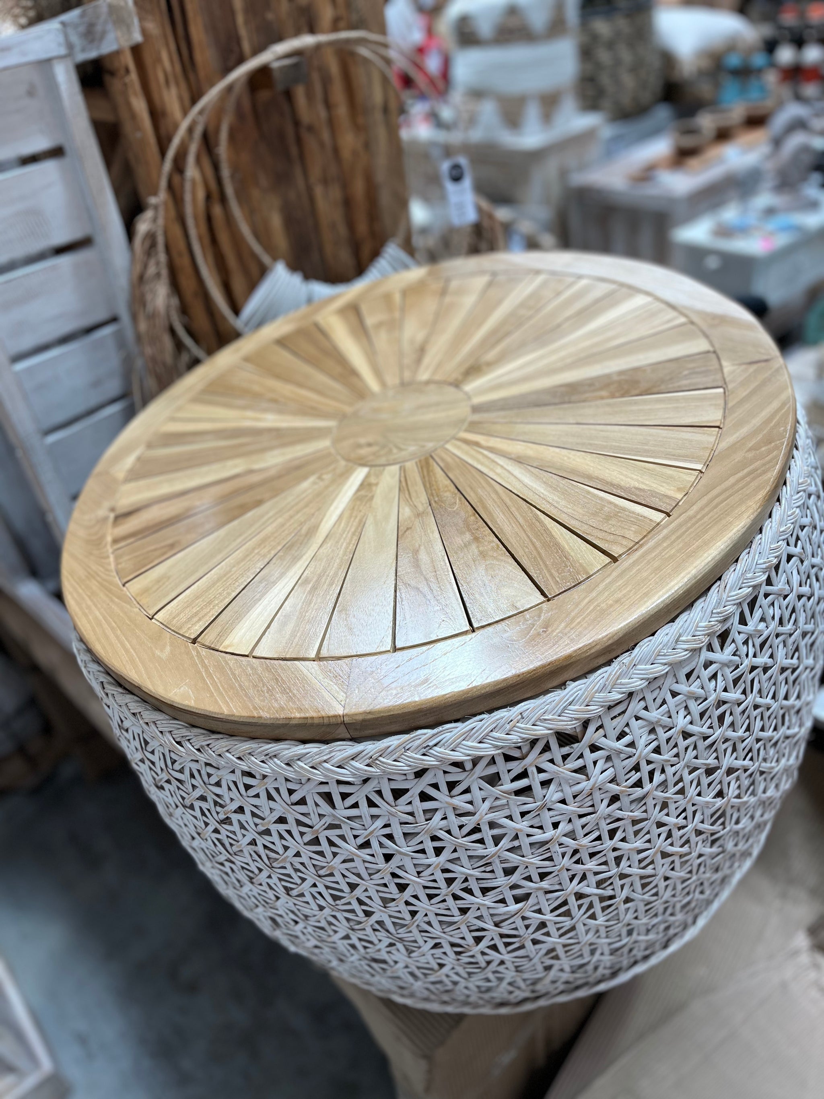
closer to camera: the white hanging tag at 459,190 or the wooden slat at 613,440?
The wooden slat is in front.
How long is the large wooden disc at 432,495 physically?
Probably 596 mm.
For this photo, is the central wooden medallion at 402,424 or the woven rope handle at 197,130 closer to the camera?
The central wooden medallion is in front.
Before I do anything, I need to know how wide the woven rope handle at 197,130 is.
Looks like 340 mm.
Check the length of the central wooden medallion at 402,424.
It comes to about 125 mm.
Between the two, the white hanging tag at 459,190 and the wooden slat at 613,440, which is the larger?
The wooden slat is physically larger.
